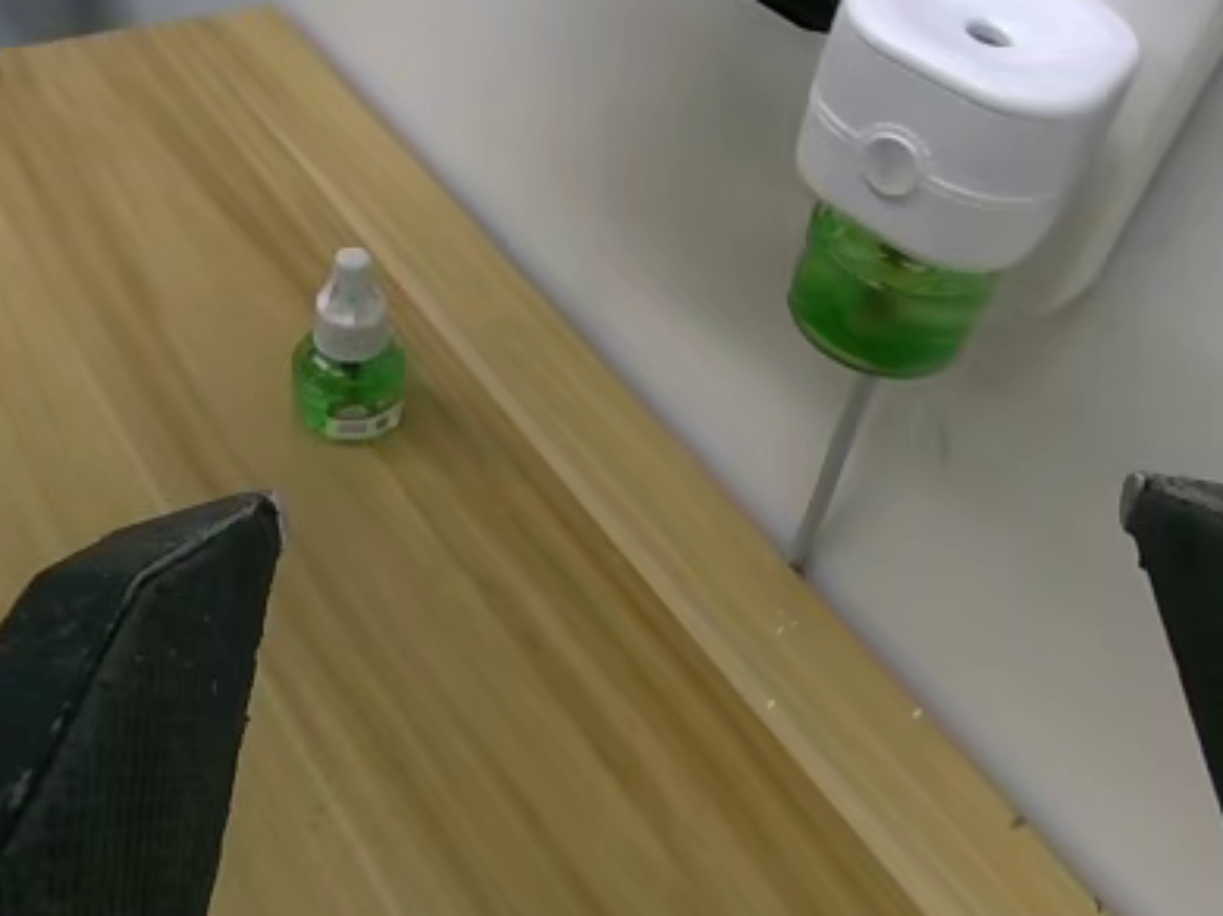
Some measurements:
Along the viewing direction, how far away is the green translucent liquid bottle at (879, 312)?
The depth is 28.0 centimeters.
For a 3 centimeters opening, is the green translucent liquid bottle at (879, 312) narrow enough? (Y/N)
N
